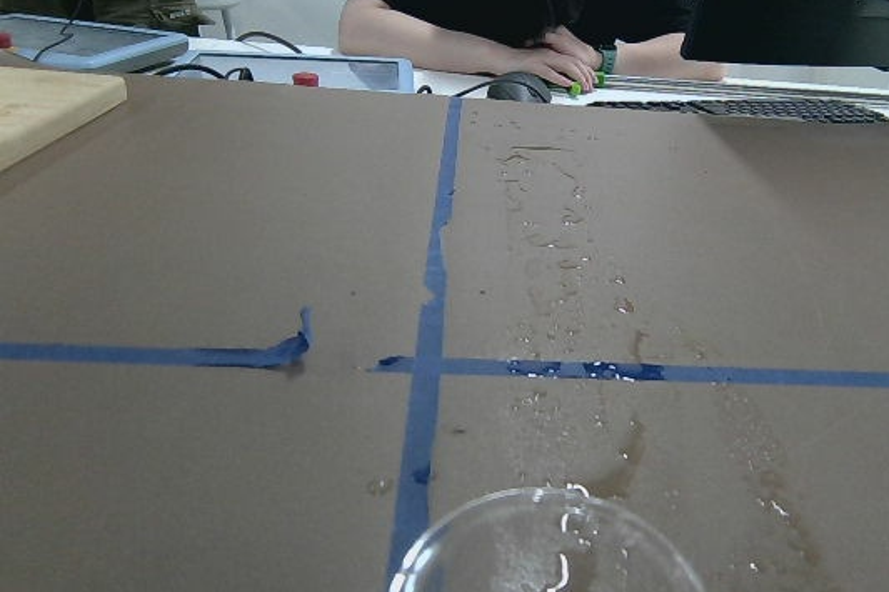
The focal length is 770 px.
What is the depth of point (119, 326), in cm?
28.8
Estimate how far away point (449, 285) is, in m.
0.342
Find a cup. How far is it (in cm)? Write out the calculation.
Location: (524, 559)
Edge pixels: (404, 561), (684, 561)
Apparent span = 684 − 404 = 280 px
True span ≈ 7.5 cm
Distance from the camera = focal length × true span ÷ apparent span = 770 × 7.5 ÷ 280 = 20.6 cm
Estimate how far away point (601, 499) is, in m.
0.227
